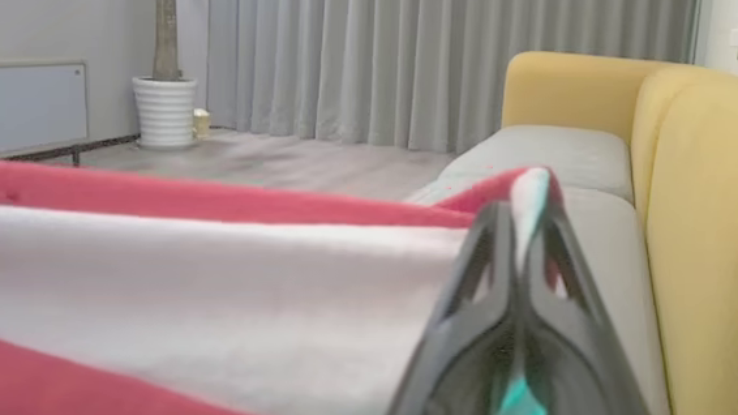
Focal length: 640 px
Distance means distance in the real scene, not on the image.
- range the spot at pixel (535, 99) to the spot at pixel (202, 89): 7.4 ft.
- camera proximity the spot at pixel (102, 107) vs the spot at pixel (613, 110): The spot at pixel (613, 110).
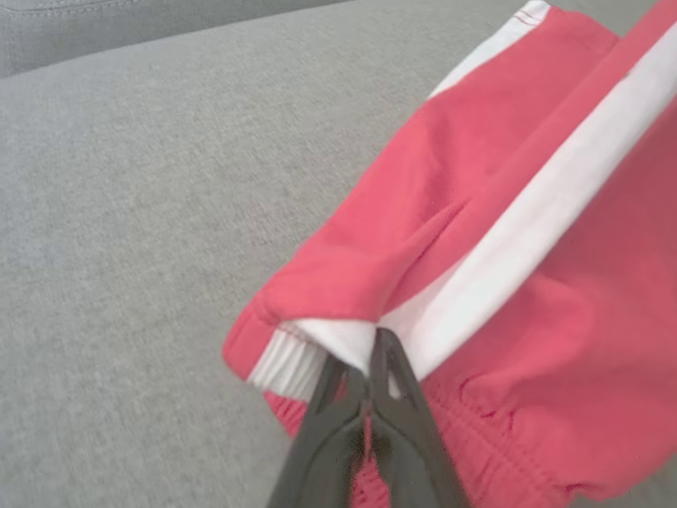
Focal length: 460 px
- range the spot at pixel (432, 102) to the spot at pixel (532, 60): 0.3 ft.
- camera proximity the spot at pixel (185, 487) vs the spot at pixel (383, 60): The spot at pixel (185, 487).
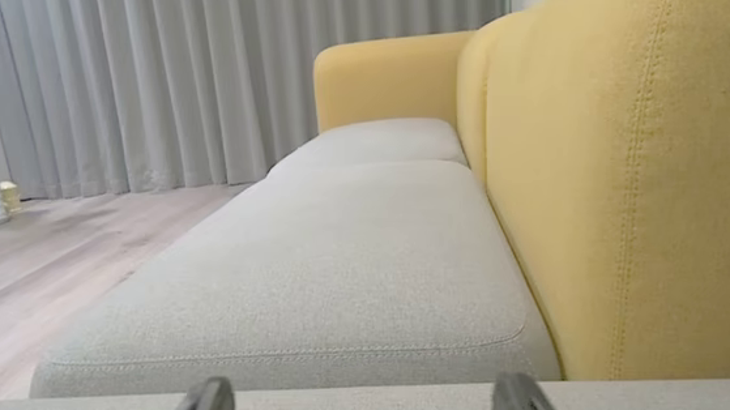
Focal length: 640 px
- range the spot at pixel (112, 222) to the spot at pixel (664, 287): 10.0 ft.
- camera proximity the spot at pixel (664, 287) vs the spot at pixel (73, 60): The spot at pixel (664, 287).
